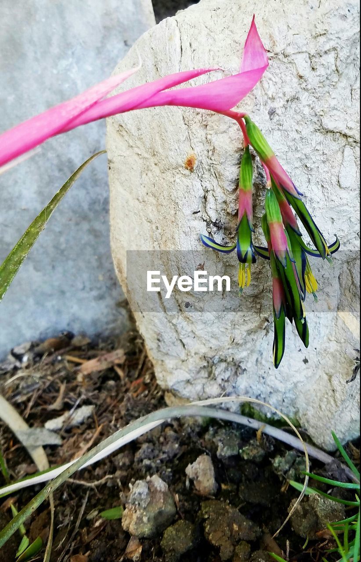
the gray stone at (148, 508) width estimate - 39mm
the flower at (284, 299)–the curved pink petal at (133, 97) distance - 130mm
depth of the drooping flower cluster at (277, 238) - 246mm
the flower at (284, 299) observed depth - 264mm
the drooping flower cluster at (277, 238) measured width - 68mm
